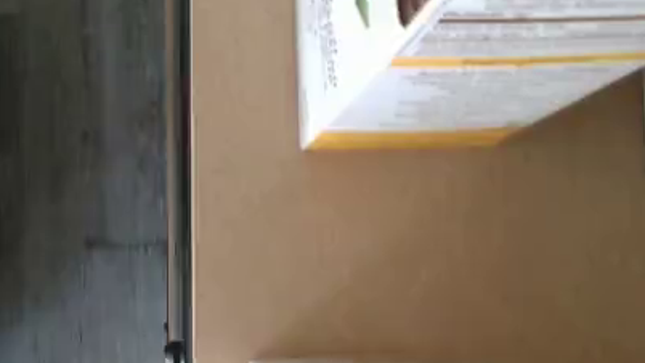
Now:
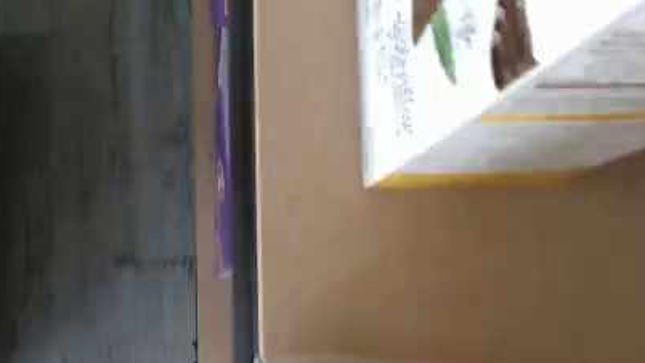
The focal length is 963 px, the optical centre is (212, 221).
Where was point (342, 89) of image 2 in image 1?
[280, 48]
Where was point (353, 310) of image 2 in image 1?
[289, 275]
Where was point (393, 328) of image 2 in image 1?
[330, 293]
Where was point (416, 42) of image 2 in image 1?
out of view
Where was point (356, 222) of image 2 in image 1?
[293, 185]
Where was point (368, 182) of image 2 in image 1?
[303, 144]
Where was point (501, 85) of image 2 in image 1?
[405, 22]
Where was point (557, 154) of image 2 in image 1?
[487, 109]
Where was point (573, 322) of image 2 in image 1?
[513, 286]
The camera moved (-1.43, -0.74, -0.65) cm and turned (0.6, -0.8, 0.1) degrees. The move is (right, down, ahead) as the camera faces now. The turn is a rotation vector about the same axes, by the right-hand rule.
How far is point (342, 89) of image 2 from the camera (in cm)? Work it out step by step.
Same point in image 1: (280, 48)
Lens distortion: small
With the camera's turn undone = (280, 48) rotated by (-0.6, 0.8, -0.1) degrees = (293, 58)
Shift in x = 293 - 342 = -49 px
Pixels from centre = 293 - 212 = 81 px
Depth = (focal length * move right - pixels from centre * move ahead) / shift = (963 * (-1.43) - 81 * (-0.65)) / (-49) = (-1377.09 - (-52.65)) / (-49) = -1324.44 / (-49) = 27.0 cm
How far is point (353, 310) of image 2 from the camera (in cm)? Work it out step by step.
Same point in image 1: (289, 275)
Lens distortion: small
With the camera's turn undone = (289, 275) rotated by (-0.6, 0.8, -0.1) degrees = (303, 285)
Shift in x = 303 - 353 = -50 px
Pixels from centre = 303 - 212 = 91 px
Depth = (focal length * move right - pixels from centre * move ahead) / shift = (963 * (-1.43) - 91 * (-0.65)) / (-50) = (-1377.09 - (-59.15)) / (-50) = -1317.94 / (-50) = 26.4 cm
